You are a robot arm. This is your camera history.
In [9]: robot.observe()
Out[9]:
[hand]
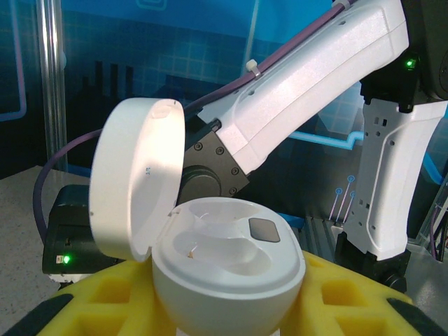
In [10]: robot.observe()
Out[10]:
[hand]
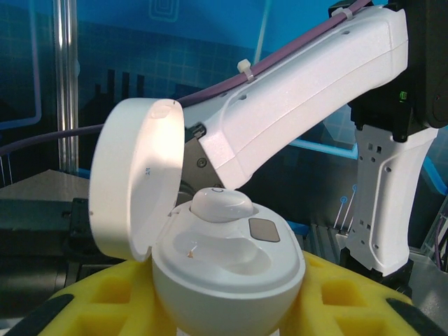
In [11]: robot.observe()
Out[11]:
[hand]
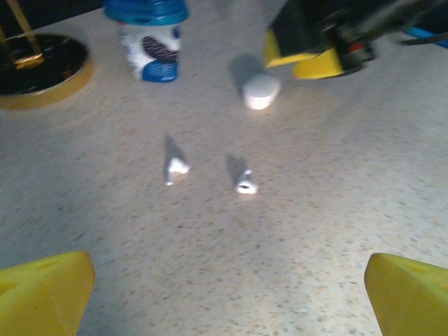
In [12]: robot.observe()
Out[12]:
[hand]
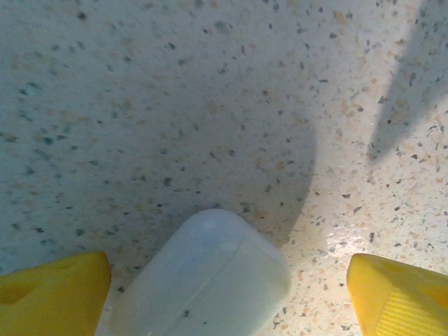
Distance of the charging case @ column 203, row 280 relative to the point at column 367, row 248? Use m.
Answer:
0.071
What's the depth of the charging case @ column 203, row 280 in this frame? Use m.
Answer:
0.081
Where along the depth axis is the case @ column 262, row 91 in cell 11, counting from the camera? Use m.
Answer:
0.351
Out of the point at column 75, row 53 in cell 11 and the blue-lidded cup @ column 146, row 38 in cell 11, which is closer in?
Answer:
blue-lidded cup @ column 146, row 38 in cell 11
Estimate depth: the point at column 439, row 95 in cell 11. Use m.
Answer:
0.409
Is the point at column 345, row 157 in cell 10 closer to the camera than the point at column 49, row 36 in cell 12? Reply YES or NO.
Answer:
NO.
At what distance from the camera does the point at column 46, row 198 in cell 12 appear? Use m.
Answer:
0.090
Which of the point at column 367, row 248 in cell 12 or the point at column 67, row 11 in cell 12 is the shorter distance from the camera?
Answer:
point at column 67, row 11 in cell 12
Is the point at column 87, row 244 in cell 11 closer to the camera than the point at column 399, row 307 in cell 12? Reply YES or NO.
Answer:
NO.
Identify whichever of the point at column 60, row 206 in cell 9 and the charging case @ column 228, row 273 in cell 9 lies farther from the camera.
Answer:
point at column 60, row 206 in cell 9
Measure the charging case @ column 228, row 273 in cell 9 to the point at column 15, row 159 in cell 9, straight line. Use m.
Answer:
0.819
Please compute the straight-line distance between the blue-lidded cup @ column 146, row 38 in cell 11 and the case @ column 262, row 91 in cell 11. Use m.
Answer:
0.155
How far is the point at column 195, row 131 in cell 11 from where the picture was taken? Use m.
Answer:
0.334
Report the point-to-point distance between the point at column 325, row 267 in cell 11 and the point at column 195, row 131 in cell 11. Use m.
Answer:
0.205
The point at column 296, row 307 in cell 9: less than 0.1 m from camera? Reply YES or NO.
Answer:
YES.
